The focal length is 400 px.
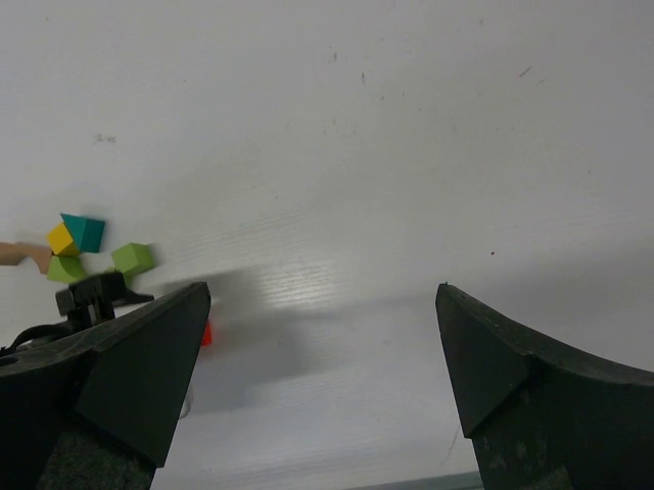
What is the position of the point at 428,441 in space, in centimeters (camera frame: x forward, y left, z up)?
(34.4, -8.0, -17.2)

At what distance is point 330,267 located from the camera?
374 millimetres

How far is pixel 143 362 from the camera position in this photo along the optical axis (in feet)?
0.333

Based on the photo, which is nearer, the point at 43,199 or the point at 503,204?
the point at 503,204

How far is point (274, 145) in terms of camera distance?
39.6 cm

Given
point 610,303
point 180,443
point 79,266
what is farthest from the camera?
point 79,266

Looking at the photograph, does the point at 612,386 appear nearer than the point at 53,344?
Yes

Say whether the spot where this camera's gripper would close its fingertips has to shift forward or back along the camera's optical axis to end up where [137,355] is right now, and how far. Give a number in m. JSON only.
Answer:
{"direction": "back", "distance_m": 0.051}

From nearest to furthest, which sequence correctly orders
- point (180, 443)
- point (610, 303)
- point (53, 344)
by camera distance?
point (53, 344) → point (610, 303) → point (180, 443)

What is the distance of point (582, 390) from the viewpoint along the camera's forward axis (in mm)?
62

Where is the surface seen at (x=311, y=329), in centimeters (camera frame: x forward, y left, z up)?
(37.1, 2.3, -8.1)

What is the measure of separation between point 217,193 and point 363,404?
0.804 feet

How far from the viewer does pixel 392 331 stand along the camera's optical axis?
1.176 feet

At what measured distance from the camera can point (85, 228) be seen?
0.396 meters

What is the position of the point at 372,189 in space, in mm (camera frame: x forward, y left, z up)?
(375, -34, 49)

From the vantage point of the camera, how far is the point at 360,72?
390mm

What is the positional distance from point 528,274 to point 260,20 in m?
0.363

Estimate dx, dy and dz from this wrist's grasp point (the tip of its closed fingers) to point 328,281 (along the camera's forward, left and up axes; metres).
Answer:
(0.224, 0.001, -0.017)

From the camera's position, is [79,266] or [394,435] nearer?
[394,435]

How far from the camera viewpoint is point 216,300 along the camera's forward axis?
389 mm

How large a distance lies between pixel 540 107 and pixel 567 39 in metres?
0.069

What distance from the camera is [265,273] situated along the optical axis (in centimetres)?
38.4

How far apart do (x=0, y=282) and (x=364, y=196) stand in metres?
0.406

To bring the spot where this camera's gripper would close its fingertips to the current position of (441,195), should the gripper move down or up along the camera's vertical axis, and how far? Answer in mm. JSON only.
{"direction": "up", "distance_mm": 61}

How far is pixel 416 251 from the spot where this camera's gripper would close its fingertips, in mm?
227

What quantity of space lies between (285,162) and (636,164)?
1.020 feet

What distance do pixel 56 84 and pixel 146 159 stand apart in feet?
0.497
